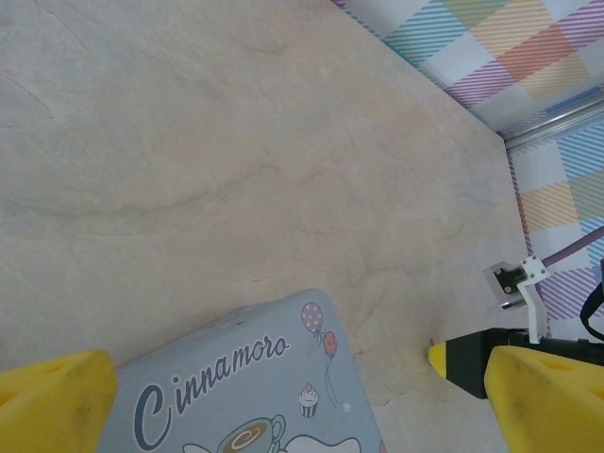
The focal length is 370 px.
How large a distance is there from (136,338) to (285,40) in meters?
0.32

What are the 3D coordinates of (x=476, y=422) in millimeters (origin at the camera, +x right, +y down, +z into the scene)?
(209, 226, 426)

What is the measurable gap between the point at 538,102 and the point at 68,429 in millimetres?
864

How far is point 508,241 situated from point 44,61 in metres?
0.68

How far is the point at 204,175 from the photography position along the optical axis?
280 mm

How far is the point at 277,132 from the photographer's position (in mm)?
344

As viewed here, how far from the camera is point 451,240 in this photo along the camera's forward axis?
0.51 metres

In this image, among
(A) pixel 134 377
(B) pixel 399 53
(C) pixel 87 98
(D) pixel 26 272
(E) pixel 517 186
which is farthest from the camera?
(E) pixel 517 186

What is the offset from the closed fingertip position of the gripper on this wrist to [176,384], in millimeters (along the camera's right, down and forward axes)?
(-52, 31, 62)

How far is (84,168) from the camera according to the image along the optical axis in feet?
0.74

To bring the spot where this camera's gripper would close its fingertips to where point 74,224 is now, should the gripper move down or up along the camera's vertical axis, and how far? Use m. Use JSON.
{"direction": "up", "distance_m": 0.037}

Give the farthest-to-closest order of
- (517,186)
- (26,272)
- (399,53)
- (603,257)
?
(517,186), (603,257), (399,53), (26,272)

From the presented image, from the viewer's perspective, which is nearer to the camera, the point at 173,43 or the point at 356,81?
the point at 173,43

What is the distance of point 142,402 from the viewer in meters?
0.14

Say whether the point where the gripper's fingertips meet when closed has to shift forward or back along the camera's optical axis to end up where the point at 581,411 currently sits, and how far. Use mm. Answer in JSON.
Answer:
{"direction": "back", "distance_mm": 29}

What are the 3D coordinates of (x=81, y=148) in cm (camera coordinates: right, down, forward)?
(-13.4, -4.9, 22.8)

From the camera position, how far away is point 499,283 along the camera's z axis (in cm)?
34.5

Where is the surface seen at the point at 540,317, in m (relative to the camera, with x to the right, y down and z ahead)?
(0.219, 0.081, 0.330)

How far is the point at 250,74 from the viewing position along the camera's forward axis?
341 mm

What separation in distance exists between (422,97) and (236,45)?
1.105 ft

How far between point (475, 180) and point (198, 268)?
0.52m

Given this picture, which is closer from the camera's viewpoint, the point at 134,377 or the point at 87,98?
the point at 134,377

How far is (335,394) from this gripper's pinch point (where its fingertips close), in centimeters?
13.2

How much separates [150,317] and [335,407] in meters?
0.12

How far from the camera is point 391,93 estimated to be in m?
0.51

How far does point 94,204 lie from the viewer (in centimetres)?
22.5
